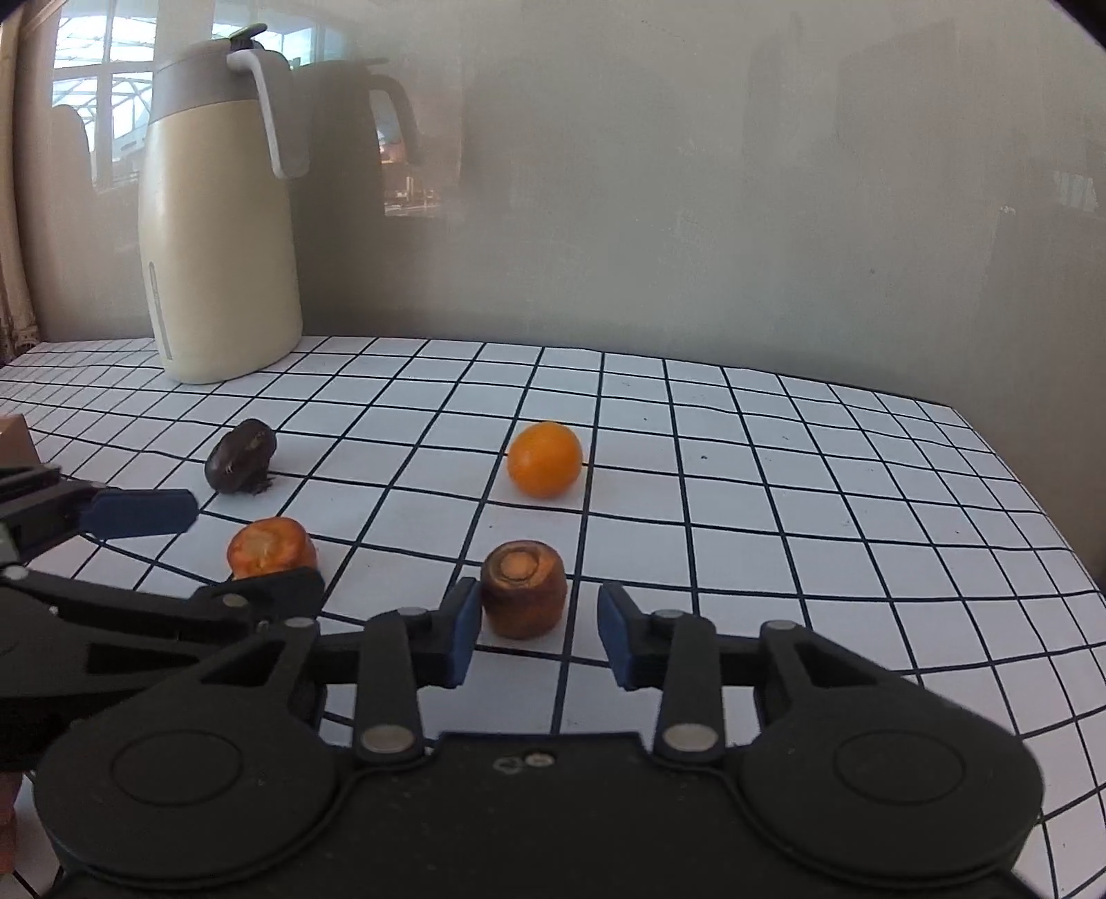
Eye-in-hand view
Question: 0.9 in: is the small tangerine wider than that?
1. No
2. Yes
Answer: 2.

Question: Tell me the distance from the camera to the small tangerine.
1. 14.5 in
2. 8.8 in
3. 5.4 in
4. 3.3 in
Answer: 2.

